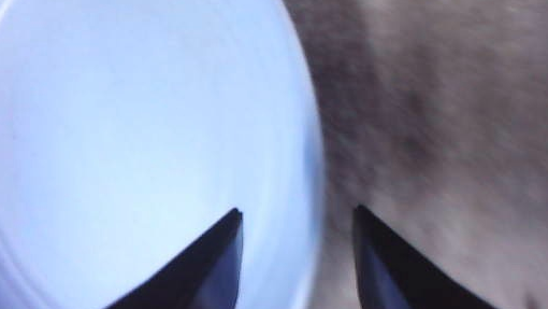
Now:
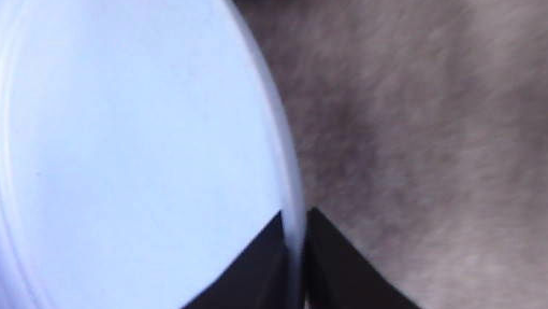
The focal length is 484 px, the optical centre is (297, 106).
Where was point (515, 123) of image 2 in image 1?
out of view
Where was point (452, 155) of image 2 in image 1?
[488, 50]
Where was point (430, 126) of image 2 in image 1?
[462, 13]
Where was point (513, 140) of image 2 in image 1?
out of view
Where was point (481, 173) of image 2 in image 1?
[525, 73]
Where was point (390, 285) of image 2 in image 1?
on the gripper
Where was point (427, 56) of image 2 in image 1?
out of view
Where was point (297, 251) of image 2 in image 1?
on the gripper
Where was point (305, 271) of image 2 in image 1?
on the gripper
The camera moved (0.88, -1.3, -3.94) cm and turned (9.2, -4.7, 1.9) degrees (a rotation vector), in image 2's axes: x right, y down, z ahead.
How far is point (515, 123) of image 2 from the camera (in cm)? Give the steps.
Match in image 1: out of view, so can't triangulate
Depth ≈ 15.8 cm
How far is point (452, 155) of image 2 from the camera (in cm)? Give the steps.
Match in image 1: (488, 50)
Lens distortion: small
With the camera's turn undone = (488, 50) rotated by (-9.2, 4.7, -1.9) degrees = (533, 120)
Shift in x = 533 − 452 = 81 px
Pixels from centre = 533 − 297 = 236 px
Depth = (focal length × move right − pixels from centre × move ahead) / shift = (484 × 0.88 − 236 × (-3.94)) / 81 = (425.92 − (-929.84)) / 81 = 1355.76 / 81 = 16.7 cm
